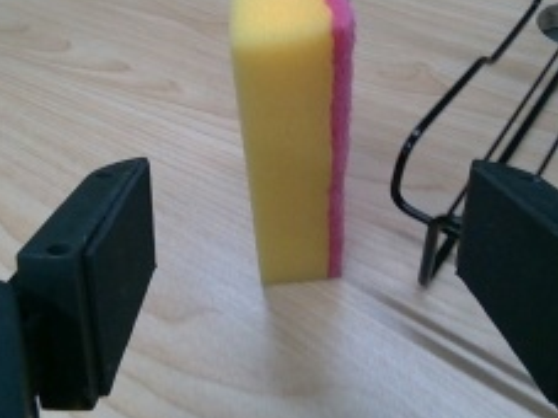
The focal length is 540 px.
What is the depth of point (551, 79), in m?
0.263
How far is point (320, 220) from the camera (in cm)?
17.4
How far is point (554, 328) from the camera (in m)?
0.073
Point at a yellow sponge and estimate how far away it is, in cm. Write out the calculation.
Location: (286, 92)
Edges: (237, 99), (350, 91)
Apparent size = sqrt((350 - 237)^2 + (99 - 91)^2) = 113 px
True size: about 2.9 cm
Depth = focal length * true size / apparent size = 540 * 2.9 / 113 = 13.9 cm
